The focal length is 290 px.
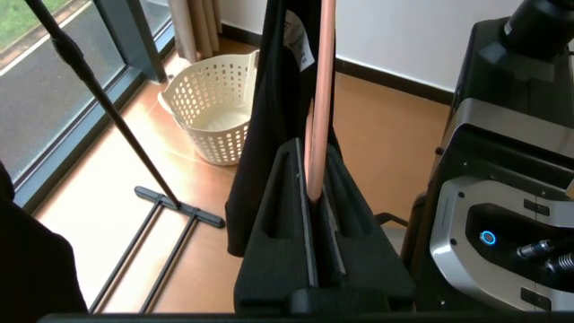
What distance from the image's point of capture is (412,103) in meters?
1.590

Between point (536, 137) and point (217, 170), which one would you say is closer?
point (536, 137)

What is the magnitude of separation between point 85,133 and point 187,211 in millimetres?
599

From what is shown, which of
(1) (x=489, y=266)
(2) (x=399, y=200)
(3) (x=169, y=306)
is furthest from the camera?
(2) (x=399, y=200)

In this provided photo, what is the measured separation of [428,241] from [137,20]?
1396mm

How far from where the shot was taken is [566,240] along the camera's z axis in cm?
28.2

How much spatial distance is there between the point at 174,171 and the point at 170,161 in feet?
0.190

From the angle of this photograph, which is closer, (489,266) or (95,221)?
(489,266)

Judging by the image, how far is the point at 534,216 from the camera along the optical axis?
0.323 meters

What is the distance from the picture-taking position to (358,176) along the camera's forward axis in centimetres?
135.5

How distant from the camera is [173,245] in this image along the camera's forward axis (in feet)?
3.701

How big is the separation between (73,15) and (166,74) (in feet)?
1.531

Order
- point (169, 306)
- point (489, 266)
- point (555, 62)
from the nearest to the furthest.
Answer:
1. point (489, 266)
2. point (555, 62)
3. point (169, 306)

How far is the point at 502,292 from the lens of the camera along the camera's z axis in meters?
0.285

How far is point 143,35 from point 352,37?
100.5 cm

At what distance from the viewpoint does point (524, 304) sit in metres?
0.278

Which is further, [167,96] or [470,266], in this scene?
[167,96]

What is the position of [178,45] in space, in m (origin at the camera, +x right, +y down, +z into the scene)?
(-0.554, -0.608, 1.510)

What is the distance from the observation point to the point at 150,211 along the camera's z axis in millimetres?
1179

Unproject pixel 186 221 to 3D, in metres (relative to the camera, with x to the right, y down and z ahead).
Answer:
(-0.398, 0.239, 1.179)

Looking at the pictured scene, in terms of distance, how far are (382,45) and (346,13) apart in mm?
242

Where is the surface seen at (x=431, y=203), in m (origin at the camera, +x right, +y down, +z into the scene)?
(0.183, 0.051, 0.360)

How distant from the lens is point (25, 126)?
111.9 centimetres
